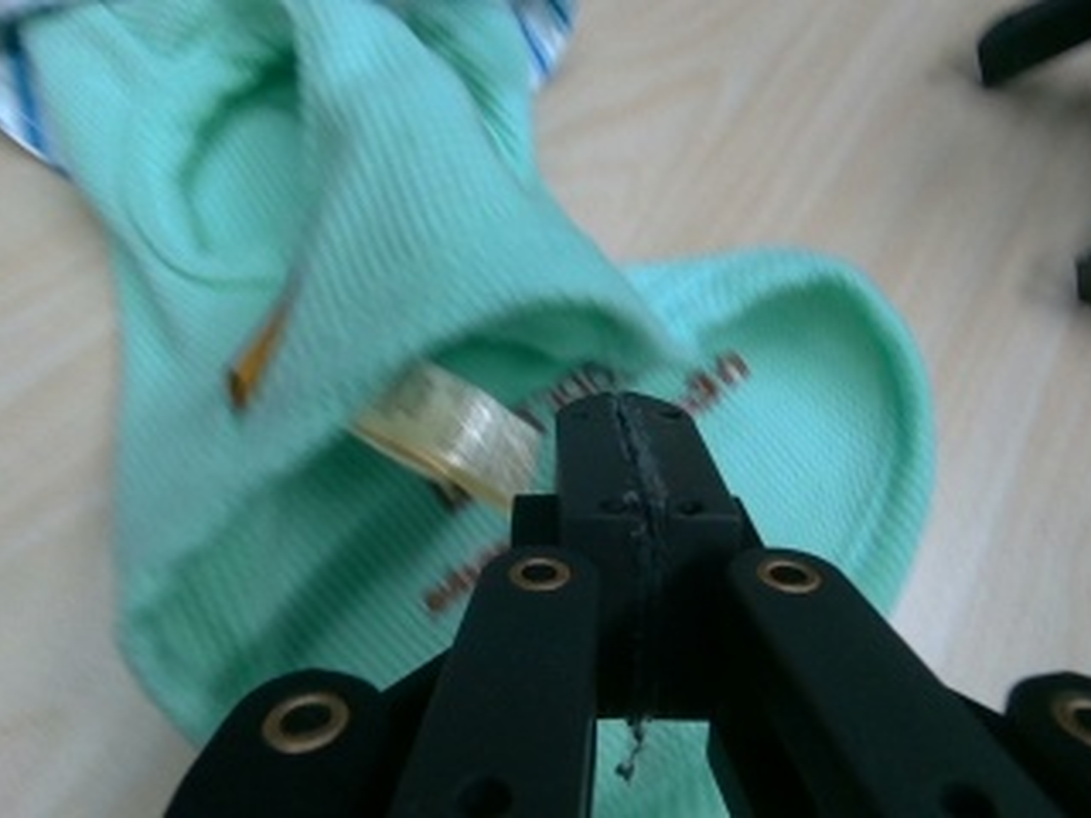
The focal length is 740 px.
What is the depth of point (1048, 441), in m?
0.192
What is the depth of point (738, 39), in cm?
25.1
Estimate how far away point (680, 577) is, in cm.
7.7
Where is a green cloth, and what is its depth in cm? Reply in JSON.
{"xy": [243, 103], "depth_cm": 19.1}
